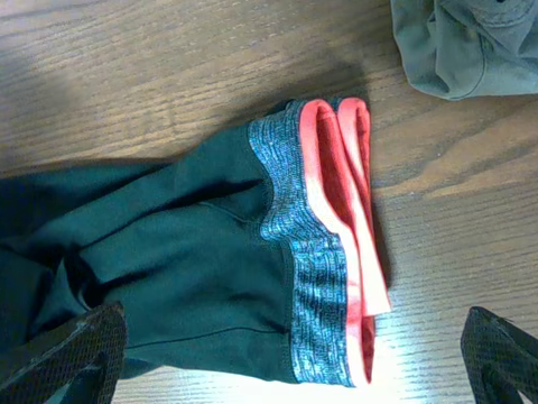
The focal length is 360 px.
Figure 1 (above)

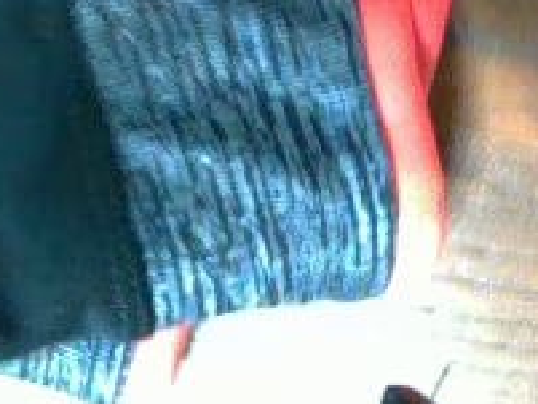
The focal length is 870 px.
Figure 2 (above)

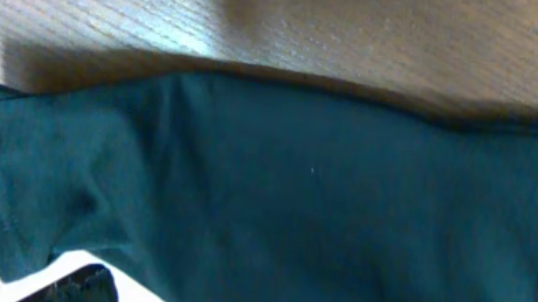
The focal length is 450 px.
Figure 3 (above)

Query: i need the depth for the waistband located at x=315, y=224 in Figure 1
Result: 20.8 cm
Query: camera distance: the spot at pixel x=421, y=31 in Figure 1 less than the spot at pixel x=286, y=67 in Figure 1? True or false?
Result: True
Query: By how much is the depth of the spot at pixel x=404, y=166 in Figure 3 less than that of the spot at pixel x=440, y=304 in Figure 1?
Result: 5.0 cm
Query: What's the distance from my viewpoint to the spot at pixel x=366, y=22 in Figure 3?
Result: 16.6 cm
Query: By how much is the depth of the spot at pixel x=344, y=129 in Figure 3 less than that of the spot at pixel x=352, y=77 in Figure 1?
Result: 6.2 cm
